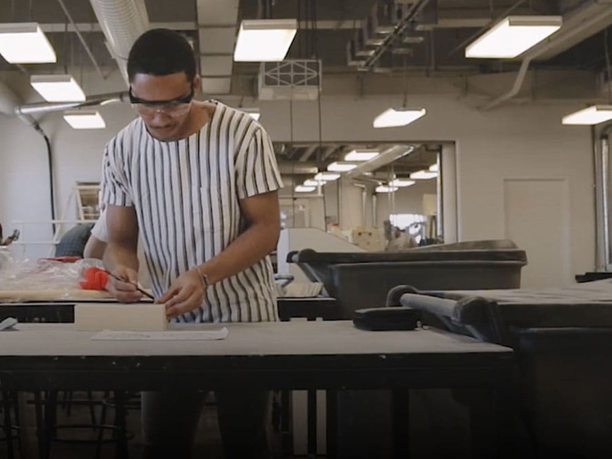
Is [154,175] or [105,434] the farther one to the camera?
[105,434]

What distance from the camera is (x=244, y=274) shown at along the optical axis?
1655 mm

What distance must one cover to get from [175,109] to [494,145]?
853 cm

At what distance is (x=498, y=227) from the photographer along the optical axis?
945cm

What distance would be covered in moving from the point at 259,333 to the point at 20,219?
896 centimetres

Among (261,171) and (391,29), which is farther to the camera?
(391,29)

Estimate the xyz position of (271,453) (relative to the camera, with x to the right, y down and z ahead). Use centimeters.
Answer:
(-7, 44, 156)

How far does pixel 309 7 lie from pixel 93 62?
2690 millimetres

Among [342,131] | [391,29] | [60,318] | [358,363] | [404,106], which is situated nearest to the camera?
[358,363]

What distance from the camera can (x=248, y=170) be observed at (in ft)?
5.29

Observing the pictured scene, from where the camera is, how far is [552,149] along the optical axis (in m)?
9.64

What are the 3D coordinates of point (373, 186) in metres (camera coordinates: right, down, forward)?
(1.44, -0.93, 16.79)

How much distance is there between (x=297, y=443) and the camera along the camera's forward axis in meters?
3.30

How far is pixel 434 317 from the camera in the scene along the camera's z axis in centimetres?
134

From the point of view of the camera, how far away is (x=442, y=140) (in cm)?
959

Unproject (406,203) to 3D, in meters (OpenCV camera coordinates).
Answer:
(2.27, -0.59, 17.72)

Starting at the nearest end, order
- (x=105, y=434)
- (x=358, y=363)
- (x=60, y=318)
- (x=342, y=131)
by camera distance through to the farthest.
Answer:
(x=358, y=363) < (x=60, y=318) < (x=105, y=434) < (x=342, y=131)

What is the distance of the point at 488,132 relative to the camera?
31.5 feet

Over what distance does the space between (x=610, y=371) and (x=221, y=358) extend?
485 mm

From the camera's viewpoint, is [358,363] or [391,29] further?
[391,29]

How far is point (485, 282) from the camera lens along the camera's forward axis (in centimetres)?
266

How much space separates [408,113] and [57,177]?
4438mm

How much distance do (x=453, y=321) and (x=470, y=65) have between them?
865 centimetres
